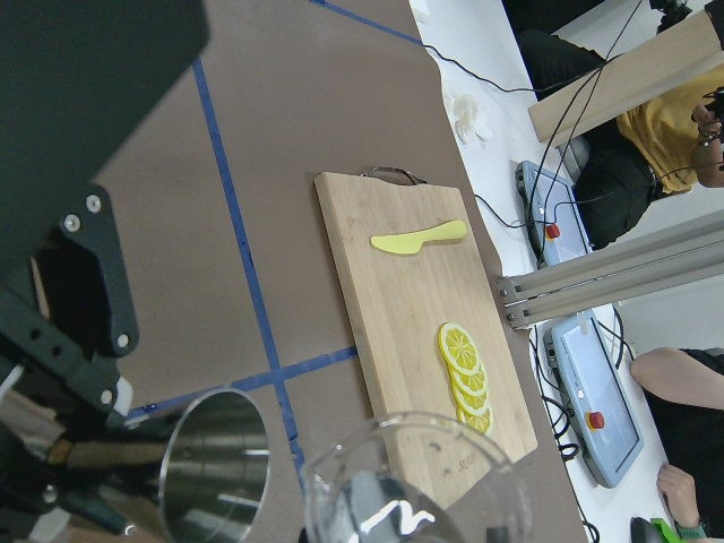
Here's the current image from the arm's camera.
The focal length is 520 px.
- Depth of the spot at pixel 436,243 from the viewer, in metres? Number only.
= 0.590
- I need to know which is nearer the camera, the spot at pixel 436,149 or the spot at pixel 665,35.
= spot at pixel 436,149
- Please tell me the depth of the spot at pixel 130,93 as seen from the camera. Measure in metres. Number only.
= 0.077
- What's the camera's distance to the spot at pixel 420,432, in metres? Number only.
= 0.261
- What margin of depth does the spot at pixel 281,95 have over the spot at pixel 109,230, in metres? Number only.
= 0.340
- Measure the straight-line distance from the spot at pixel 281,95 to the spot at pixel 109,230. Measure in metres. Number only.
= 0.375
